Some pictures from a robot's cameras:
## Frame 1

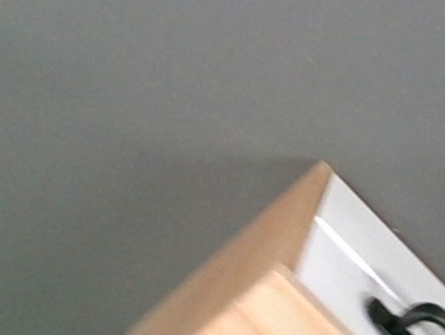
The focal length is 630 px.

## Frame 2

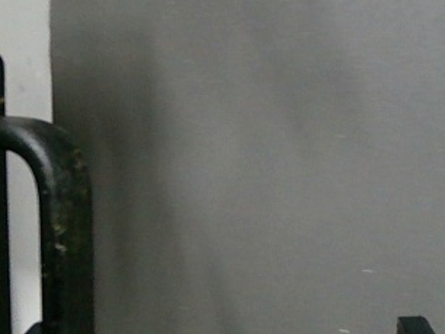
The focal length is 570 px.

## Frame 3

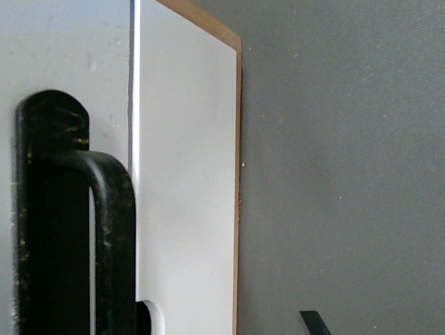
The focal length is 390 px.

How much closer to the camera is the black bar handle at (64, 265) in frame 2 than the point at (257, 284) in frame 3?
13.8 centimetres
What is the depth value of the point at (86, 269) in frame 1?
62.3 centimetres
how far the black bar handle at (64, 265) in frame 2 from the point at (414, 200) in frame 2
17.6 centimetres
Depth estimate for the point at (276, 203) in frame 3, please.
26.5 centimetres
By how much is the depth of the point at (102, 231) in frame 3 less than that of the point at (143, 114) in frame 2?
18.1 centimetres
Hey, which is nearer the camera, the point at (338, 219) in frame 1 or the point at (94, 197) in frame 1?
The point at (338, 219) in frame 1
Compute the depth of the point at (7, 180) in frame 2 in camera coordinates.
17.5 centimetres
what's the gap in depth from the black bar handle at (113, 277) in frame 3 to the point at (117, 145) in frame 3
4.7 centimetres
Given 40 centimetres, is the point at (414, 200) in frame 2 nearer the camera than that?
Yes
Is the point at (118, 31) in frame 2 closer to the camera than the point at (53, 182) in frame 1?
Yes
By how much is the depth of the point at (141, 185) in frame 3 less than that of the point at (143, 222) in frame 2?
12.8 centimetres
